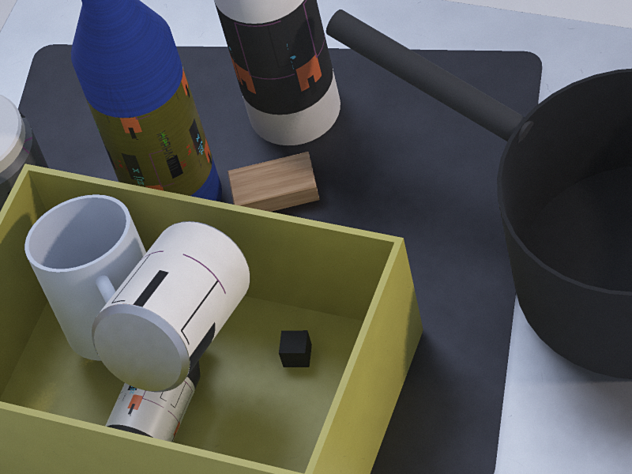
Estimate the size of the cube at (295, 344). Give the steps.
Physical size ≈ 2.7 cm
Opposite edges: (295, 330), (295, 366)
Size in pixels = 366 − 330 = 36 px
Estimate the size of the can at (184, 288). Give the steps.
Physical size ≈ 12.6 cm
Opposite edges: (118, 378), (225, 235)
Size in pixels = √((225 − 118)² + (378 − 235)²) = 179 px
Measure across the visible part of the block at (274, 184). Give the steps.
Physical size ≈ 6.7 cm
Opposite edges: (231, 195), (313, 175)
Size in pixels = √((313 − 231)² + (195 − 175)²) = 84 px
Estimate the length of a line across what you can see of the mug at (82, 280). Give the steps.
Physical size ≈ 7.9 cm
Opposite edges: (47, 298), (145, 250)
Size in pixels = √((145 − 47)² + (298 − 250)²) = 109 px
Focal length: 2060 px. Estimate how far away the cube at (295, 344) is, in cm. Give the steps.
Depth = focal length × physical size / size in pixels = 2060 × 2.7 / 36 = 154.5 cm
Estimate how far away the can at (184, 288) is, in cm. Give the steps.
Depth = focal length × physical size / size in pixels = 2060 × 12.6 / 179 = 145.0 cm
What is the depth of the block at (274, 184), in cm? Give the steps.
Depth = focal length × physical size / size in pixels = 2060 × 6.7 / 84 = 164.3 cm
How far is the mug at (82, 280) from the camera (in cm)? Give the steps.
Depth = focal length × physical size / size in pixels = 2060 × 7.9 / 109 = 149.3 cm
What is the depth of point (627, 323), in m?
1.43
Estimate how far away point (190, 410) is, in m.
1.53
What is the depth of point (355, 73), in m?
1.70
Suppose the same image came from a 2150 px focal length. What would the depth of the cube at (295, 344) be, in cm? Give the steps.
Depth = focal length × physical size / size in pixels = 2150 × 2.7 / 36 = 161.2 cm
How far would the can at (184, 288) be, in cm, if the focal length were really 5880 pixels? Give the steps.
Depth = focal length × physical size / size in pixels = 5880 × 12.6 / 179 = 413.9 cm
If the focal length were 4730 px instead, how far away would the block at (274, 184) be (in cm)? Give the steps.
Depth = focal length × physical size / size in pixels = 4730 × 6.7 / 84 = 377.3 cm
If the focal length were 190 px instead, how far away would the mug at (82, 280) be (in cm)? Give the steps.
Depth = focal length × physical size / size in pixels = 190 × 7.9 / 109 = 13.8 cm
